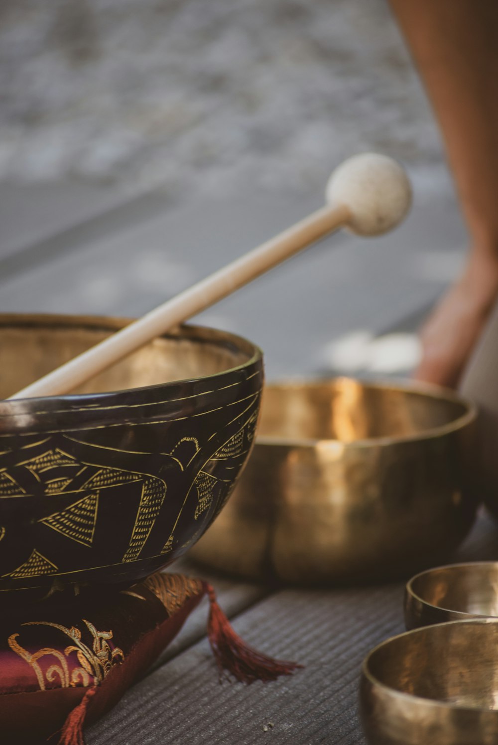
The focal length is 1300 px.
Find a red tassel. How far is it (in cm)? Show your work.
Position in the image: (239, 650)
Edges: (205, 592), (275, 679)
Apparent size = √((275 - 205)² + (679 - 592)²) = 112 px
Real size ≈ 6.0 cm
Depth = focal length × real size / apparent size = 1300 × 6.0 / 112 = 69.6 cm
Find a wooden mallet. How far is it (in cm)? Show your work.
Position in the image: (347, 207)
Edges: (13, 398), (404, 171)
Apparent size = √((404 - 13)² + (398 - 171)²) = 452 px
Real size ≈ 25.5 cm
Depth = focal length × real size / apparent size = 1300 × 25.5 / 452 = 73.3 cm
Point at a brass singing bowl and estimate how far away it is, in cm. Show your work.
Position in the image: (347, 485)
Edges: (190, 554), (472, 429)
Apparent size = √((472 - 190)² + (554 - 429)²) = 308 px
Real size ≈ 18.6 cm
Depth = focal length × real size / apparent size = 1300 × 18.6 / 308 = 78.5 cm
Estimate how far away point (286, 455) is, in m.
0.78
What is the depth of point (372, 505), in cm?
77.5
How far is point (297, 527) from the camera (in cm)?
78.1
